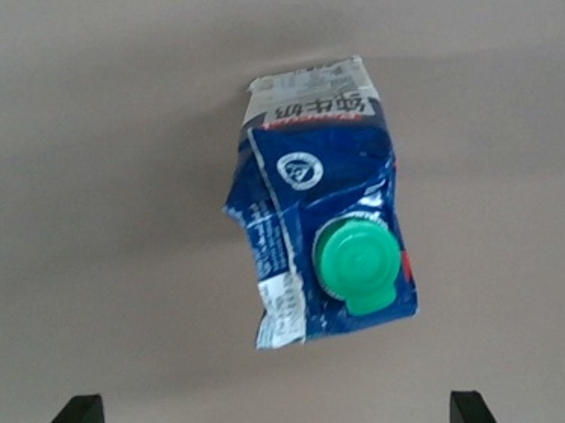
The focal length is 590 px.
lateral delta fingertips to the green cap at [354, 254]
Right: 2.5 centimetres.
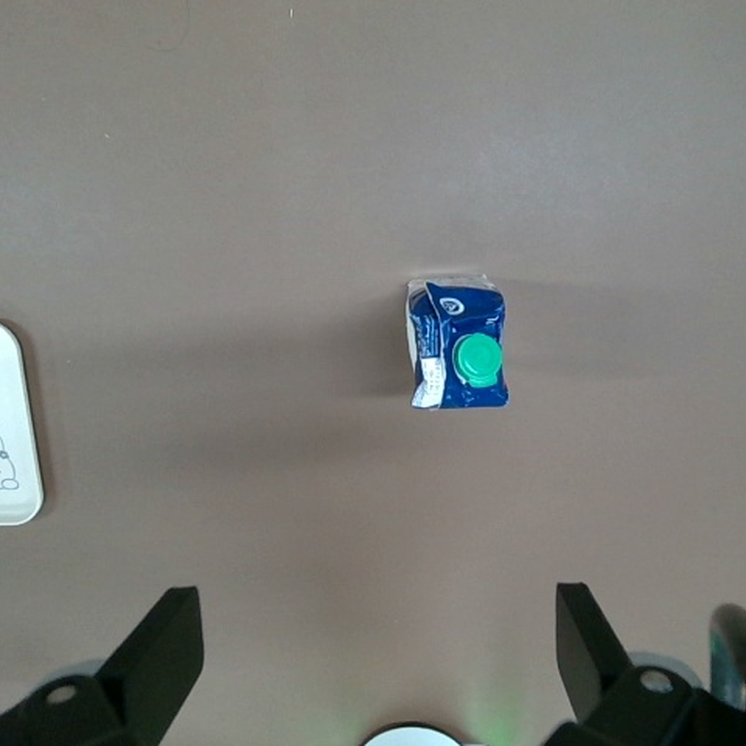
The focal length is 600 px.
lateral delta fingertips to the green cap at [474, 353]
Right: 5.0 centimetres.
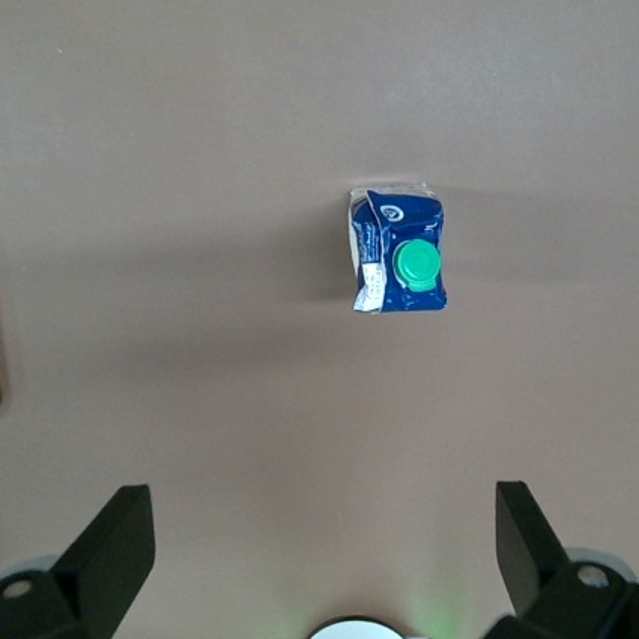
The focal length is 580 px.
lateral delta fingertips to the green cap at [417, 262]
Right: 5.0 centimetres.
